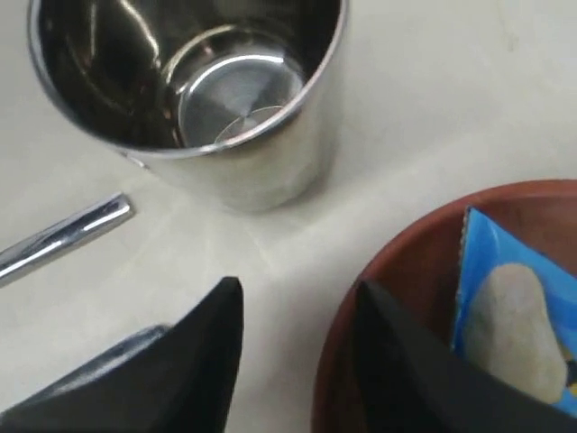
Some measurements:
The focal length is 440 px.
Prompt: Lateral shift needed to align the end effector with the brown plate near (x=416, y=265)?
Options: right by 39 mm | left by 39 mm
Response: right by 39 mm

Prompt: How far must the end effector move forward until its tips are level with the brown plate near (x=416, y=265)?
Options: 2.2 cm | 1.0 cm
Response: 2.2 cm

